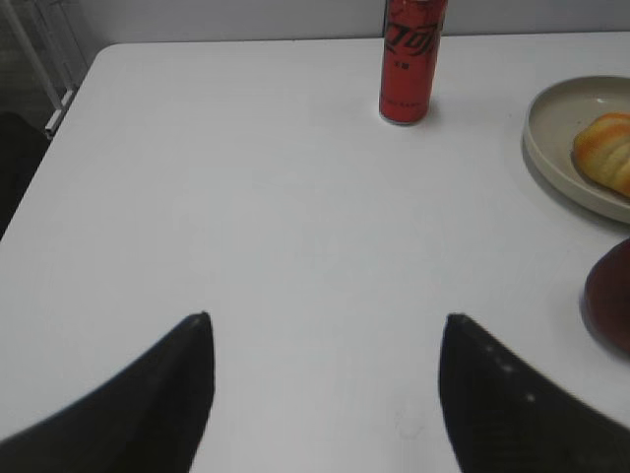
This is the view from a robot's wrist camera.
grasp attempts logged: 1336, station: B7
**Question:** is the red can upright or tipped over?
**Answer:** Upright

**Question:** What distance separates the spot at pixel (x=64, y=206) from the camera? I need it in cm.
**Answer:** 48.6 cm

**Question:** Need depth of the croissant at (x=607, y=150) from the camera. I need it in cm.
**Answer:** 44.6 cm

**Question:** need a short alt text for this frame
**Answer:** Robot gripper over a mostly bare white table with a few items along the back and right side.

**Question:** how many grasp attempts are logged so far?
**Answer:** 1336 grasp attempts are logged so far.

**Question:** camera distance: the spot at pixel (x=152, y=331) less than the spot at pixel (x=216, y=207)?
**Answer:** yep

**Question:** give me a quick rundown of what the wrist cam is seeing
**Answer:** A white tabletop fills most of the view, and its middle is empty. A red can stands near the back edge, with a light-coloured dish holding a bread roll or pastry at the right edge and a dark reddish-brown rounded object below it. Two dark, blurry gripper fingers poke in from the bottom.

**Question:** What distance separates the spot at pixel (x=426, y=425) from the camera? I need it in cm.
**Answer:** 33.4 cm

